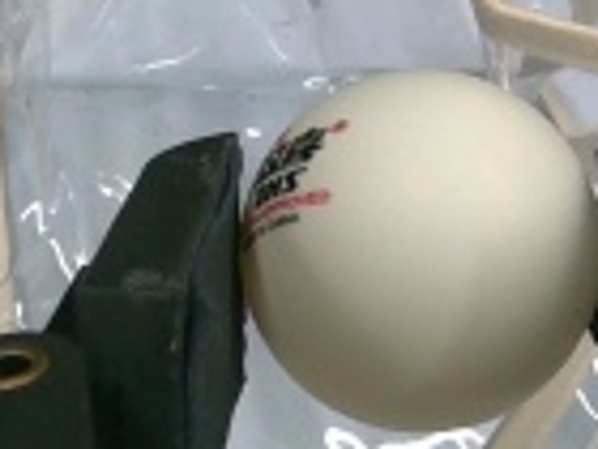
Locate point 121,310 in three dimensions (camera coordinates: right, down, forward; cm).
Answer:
(-1.3, 0.6, 7.2)

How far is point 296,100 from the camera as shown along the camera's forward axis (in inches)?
15.21

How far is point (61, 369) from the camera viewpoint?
0.228 feet

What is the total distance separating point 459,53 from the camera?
0.413 meters

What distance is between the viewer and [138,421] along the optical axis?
7.5 cm

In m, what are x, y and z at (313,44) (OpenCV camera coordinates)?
(0.007, -0.078, 0.400)

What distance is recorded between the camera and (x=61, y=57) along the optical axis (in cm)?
37.0

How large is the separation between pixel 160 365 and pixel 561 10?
0.291 meters

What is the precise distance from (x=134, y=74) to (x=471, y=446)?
19.3 cm

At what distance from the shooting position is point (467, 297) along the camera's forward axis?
0.275 feet

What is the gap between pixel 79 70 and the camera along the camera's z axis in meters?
0.369

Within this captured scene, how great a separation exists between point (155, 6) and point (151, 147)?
0.070m

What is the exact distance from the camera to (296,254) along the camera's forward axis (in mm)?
89

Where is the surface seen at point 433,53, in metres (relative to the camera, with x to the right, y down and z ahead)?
(0.061, -0.077, 0.410)

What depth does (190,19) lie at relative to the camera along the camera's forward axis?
0.392m
